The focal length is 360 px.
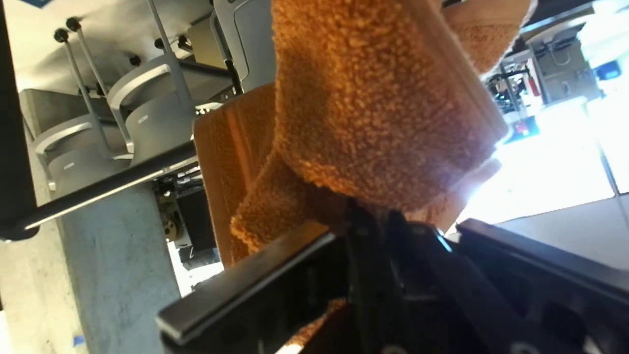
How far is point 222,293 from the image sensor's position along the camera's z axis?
87 millimetres

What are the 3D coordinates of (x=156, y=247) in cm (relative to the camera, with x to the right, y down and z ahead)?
(-109.9, 49.4, 252.5)

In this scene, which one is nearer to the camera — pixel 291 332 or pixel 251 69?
pixel 291 332

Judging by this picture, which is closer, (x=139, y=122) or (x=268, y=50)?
(x=268, y=50)

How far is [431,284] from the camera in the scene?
103 millimetres

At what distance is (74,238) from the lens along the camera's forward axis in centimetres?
202.6

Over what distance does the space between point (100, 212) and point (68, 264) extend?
0.370 meters

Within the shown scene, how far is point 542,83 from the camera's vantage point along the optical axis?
301.6 centimetres

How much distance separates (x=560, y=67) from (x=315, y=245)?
11.874 feet

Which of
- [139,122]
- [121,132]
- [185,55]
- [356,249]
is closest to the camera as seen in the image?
[356,249]

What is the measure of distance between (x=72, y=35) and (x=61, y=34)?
1.85 inches

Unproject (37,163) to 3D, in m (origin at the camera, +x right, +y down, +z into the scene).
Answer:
(-1.440, -0.071, 1.883)

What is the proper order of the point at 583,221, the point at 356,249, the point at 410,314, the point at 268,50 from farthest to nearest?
the point at 583,221
the point at 268,50
the point at 356,249
the point at 410,314

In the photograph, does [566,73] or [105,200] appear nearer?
[105,200]

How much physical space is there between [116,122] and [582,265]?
6.807 feet

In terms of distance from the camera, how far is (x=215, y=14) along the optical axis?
1253mm

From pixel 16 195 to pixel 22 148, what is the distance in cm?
6.4

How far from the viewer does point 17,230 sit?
18.28 inches

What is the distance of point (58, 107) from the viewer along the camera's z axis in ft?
7.201

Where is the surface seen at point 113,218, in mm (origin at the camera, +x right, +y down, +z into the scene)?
(-1269, 260, 2291)

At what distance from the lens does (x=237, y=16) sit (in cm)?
113.3

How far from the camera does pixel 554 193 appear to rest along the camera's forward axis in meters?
4.502

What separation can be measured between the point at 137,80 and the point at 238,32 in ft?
1.979
